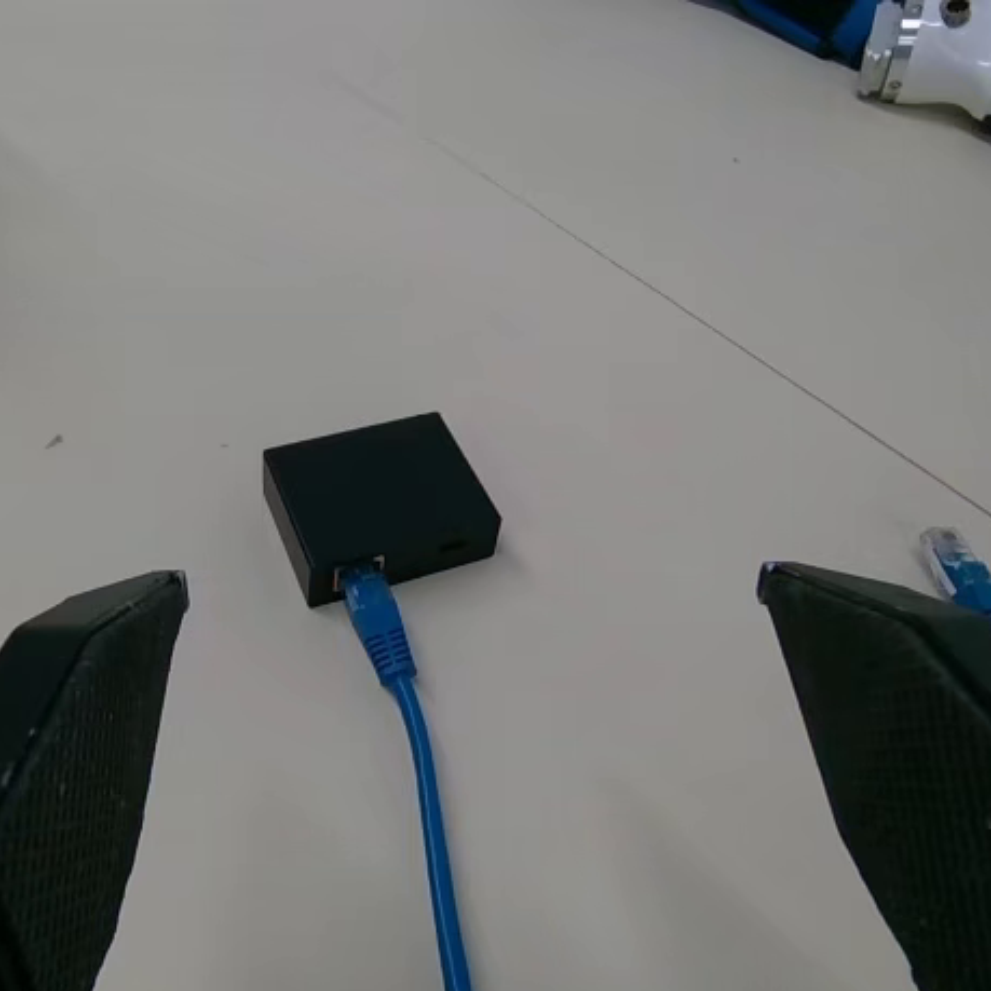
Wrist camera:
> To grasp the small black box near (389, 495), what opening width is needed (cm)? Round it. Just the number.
6
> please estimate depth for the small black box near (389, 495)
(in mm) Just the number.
228
